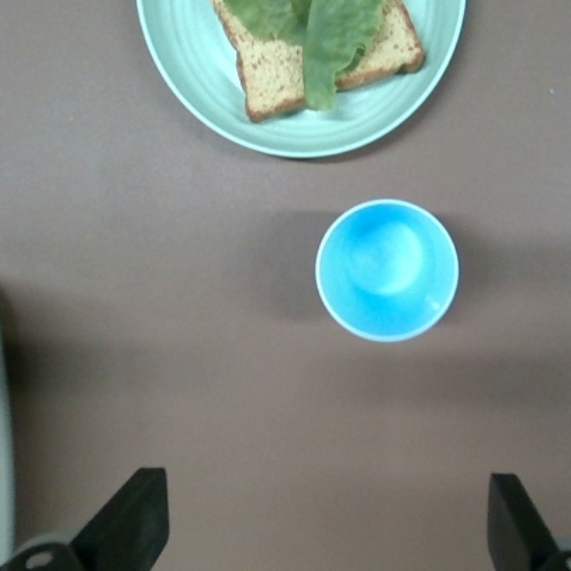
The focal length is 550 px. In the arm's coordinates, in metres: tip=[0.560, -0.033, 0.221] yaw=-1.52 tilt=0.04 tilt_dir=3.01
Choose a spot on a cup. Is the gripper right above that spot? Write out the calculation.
Cup: at (388, 260)
Going straight down, the gripper lands at: (351, 341)
Gap right in the picture ≈ 0.027 m
Gap up in the picture ≈ 0.057 m
Picture right, in the arm's axes = (cos(yaw), sin(yaw)) = (cos(-1.52), sin(-1.52)) = (0.051, -0.999)
Picture up, in the arm's axes = (-sin(yaw), cos(yaw)) = (0.999, 0.051)
Move = gap right · picture right + gap up · picture up = 0.027 · (0.051, -0.999) + 0.057 · (0.999, 0.051) = (0.058, -0.024) m
New position = tip + move = (0.560, -0.033) + (0.058, -0.024) = (0.618, -0.057) m
Length of the move = √(0.058² + (-0.024)²) = 0.063 m
Lined up (within 0.02 m)? 0.063 ≥ 0.02, so no
